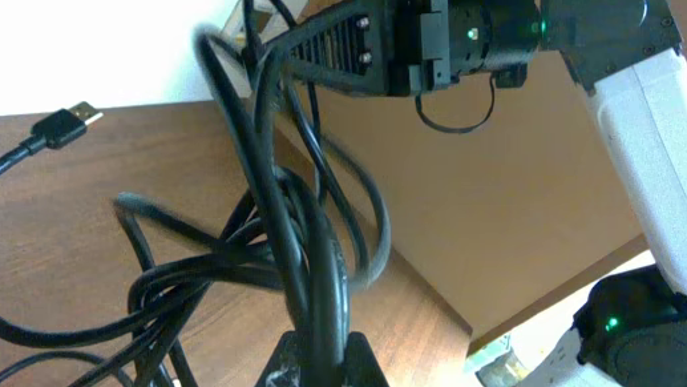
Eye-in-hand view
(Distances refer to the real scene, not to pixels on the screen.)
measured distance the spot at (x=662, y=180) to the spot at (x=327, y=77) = 24.7 centimeters.
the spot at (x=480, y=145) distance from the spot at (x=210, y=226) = 56.8 centimeters.
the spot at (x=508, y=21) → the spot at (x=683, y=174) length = 16.2 centimeters.
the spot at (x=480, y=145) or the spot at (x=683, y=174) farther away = The spot at (x=480, y=145).
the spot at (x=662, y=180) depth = 30.9 centimeters.
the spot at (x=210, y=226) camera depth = 70.4 centimeters.
